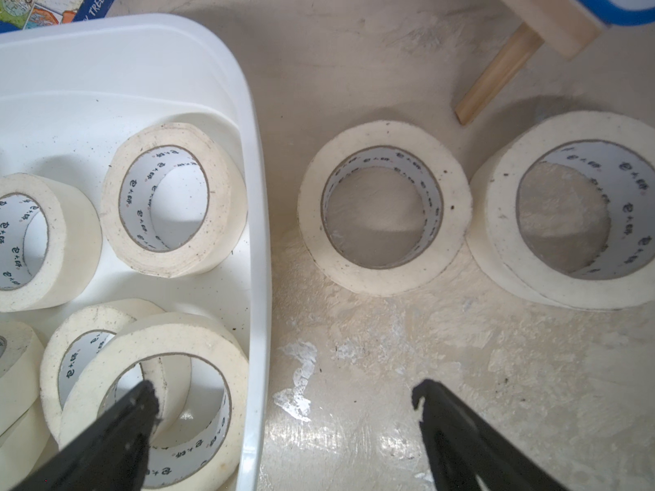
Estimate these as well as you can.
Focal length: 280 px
Someone directly behind the camera, looking where it looks, wants to face the cream masking-tape roll at x=21, y=198. Should they turn left or right?
=> Left.
If your gaze crosses the photo side to side and lands on the cream masking-tape roll at x=21, y=198 earlier than the art tape roll at x=597, y=131, which edge is it heading toward, right or left?
=> Right.
Which direction, right or left, would you tug the art tape roll at x=597, y=131 to get it nearer the middle of the image?
=> Left.
